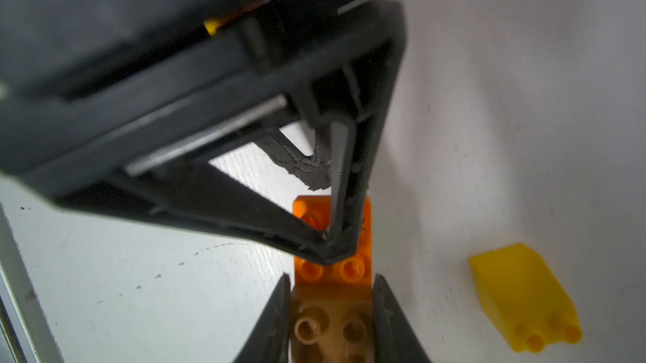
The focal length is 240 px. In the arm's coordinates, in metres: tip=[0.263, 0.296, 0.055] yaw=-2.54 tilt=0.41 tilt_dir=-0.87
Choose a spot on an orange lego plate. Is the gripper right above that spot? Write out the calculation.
Orange lego plate: at (350, 270)
Spot straight below the gripper: (330, 290)
Error right in the image ≈ 0.008 m
Error up in the image ≈ 0.008 m
Image right, in the arm's axes = (cos(yaw), sin(yaw)) = (cos(-2.54), sin(-2.54)) = (-0.824, -0.566)
Image up, in the arm's axes = (-sin(yaw), cos(yaw)) = (0.566, -0.824)
Move = error right · image right + error up · image up = 0.008 · (-0.824, -0.566) + 0.008 · (0.566, -0.824) = (-0.002, -0.011) m
New position = tip + move = (0.263, 0.296) + (-0.002, -0.011) = (0.261, 0.285) m
Length of the move = √((-0.002)² + (-0.011)²) = 0.011 m
Lined up (within 0.02 m)? 0.011 < 0.02, so yes
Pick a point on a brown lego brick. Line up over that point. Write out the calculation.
Brown lego brick: at (329, 326)
Spot straight below the gripper: (330, 290)
Error right in the image ≈ 0.000 m
Error up in the image ≈ -0.006 m
Image right, in the arm's axes = (cos(yaw), sin(yaw)) = (cos(-2.54), sin(-2.54)) = (-0.824, -0.566)
Image up, in the arm's axes = (-sin(yaw), cos(yaw)) = (0.566, -0.824)
Move = error right · image right + error up · image up = 0.000 · (-0.824, -0.566) + (-0.006) · (0.566, -0.824) = (-0.003, 0.005) m
New position = tip + move = (0.263, 0.296) + (-0.003, 0.005) = (0.260, 0.301) m
Length of the move = √((-0.003)² + 0.005²) = 0.006 m
Lined up already (within 0.02 m)? 0.006 < 0.02, so yes
